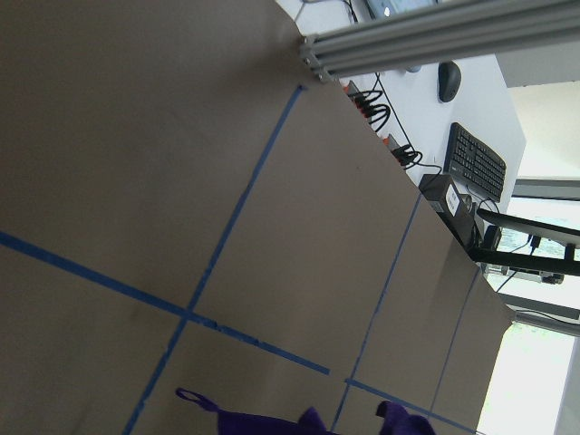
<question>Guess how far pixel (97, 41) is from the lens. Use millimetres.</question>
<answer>Around 388mm.</answer>
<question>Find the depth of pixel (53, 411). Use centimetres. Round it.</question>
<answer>Maybe 39cm.</answer>
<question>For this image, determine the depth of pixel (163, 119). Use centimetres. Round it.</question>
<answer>About 44cm.</answer>
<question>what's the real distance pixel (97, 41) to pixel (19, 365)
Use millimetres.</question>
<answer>Straight line: 300mm.</answer>
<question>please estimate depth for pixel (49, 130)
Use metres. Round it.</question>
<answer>Somewhere near 0.37m.</answer>
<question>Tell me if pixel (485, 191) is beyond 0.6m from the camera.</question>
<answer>Yes</answer>
